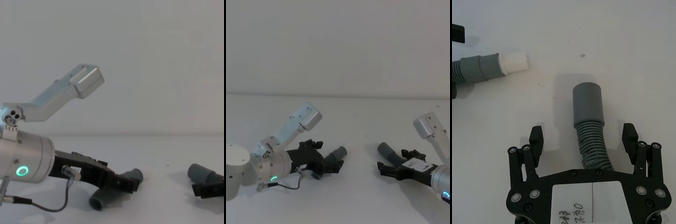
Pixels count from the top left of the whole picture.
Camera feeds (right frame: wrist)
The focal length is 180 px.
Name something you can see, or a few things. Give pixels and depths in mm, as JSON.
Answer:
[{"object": "hose", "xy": [591, 145], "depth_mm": 144}, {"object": "collar", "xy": [486, 67], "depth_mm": 184}]

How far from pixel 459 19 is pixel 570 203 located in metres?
0.259

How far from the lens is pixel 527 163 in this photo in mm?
141

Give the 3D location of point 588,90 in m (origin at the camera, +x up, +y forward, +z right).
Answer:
(0.018, 0.152, 0.021)

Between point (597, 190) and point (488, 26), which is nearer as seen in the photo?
point (597, 190)

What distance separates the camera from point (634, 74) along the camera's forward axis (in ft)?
0.614

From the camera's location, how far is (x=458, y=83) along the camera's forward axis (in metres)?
0.191

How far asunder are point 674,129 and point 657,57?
0.082 meters

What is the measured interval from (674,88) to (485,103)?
0.191 m

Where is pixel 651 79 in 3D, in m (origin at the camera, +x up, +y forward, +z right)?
(0.034, 0.183, 0.091)

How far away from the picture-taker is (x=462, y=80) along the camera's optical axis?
18.7 centimetres

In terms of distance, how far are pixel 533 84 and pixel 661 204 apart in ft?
0.497

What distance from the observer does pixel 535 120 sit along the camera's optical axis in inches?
6.97

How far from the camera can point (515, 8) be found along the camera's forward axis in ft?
0.790

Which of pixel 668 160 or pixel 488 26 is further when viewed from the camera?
pixel 488 26

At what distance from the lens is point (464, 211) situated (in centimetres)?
15.2

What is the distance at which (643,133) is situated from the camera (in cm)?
16.2

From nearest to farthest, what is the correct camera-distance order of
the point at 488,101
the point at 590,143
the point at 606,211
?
the point at 606,211, the point at 590,143, the point at 488,101
